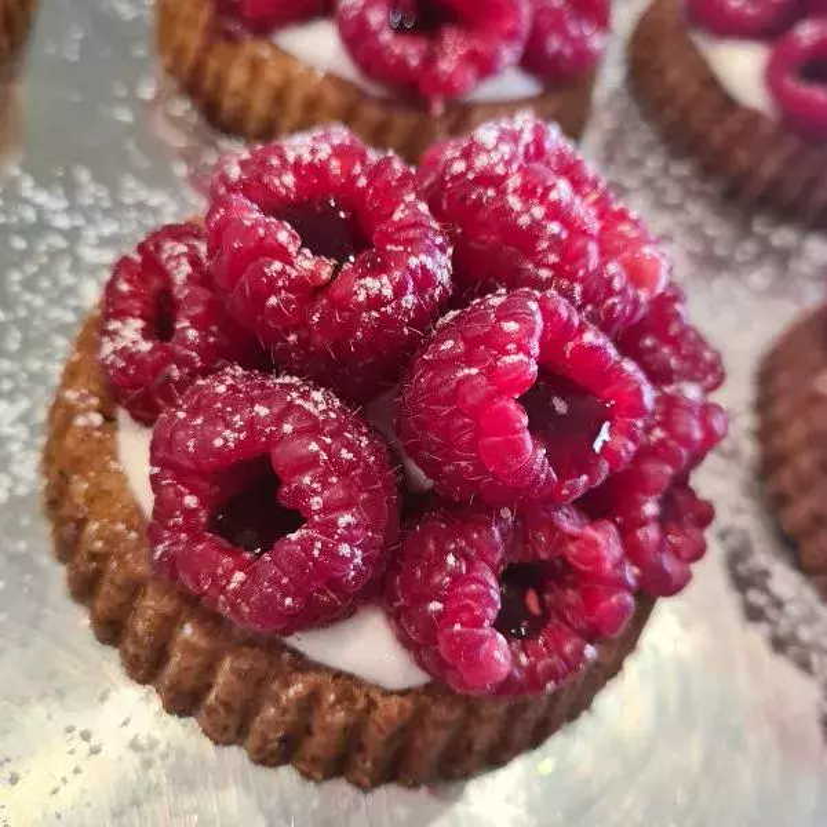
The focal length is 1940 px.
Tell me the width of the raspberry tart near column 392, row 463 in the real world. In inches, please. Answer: ~2.5 inches.
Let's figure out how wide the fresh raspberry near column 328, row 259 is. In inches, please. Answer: ~0.8 inches.
